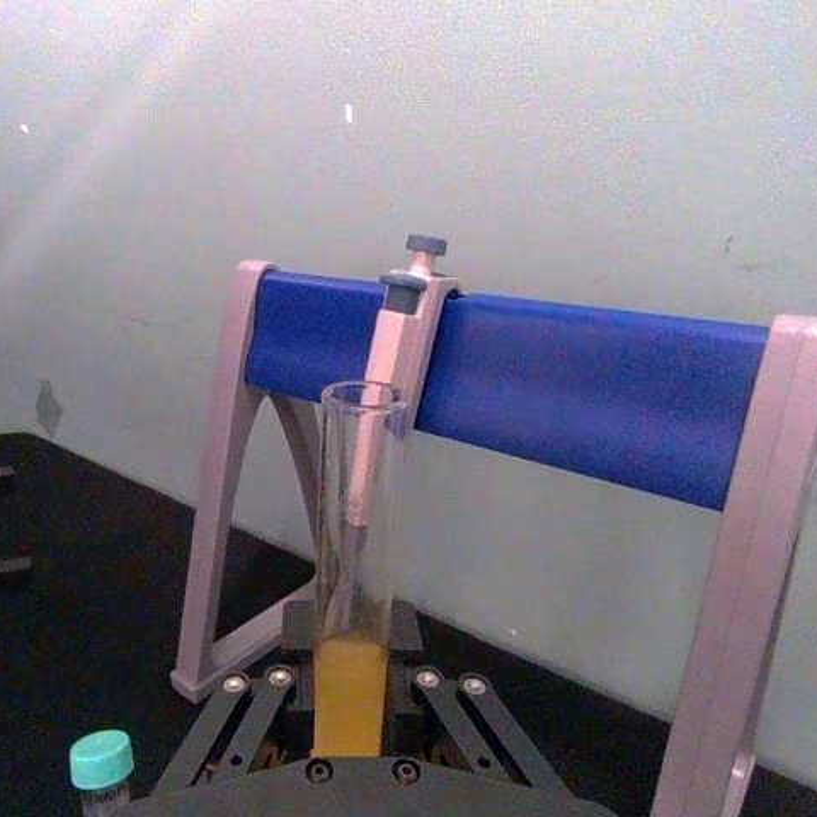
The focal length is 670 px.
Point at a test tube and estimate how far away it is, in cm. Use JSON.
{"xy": [101, 758], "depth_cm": 23.8}
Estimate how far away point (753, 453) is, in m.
0.231
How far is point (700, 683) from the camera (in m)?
0.246
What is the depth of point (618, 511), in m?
0.403
